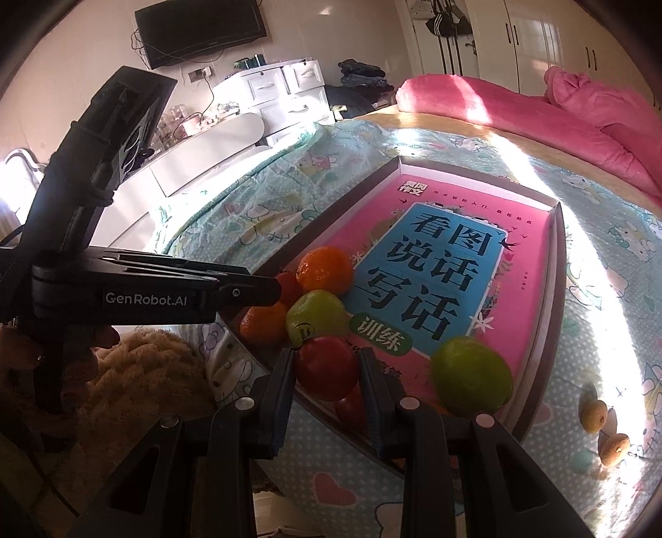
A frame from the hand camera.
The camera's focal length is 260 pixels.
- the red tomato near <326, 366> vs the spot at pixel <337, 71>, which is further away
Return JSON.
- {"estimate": "spot at pixel <337, 71>"}
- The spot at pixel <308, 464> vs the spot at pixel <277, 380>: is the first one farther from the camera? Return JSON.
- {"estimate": true}
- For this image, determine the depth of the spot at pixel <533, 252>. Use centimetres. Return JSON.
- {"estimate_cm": 18.7}
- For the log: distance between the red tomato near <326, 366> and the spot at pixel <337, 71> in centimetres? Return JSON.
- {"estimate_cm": 239.2}
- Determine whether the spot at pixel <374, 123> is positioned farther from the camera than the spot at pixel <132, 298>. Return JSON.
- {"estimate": true}
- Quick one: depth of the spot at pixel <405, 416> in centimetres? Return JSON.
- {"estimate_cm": 7.1}
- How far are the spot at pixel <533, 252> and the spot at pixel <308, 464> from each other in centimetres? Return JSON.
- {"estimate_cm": 26.7}
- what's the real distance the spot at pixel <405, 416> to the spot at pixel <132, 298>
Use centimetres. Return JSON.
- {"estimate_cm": 9.8}
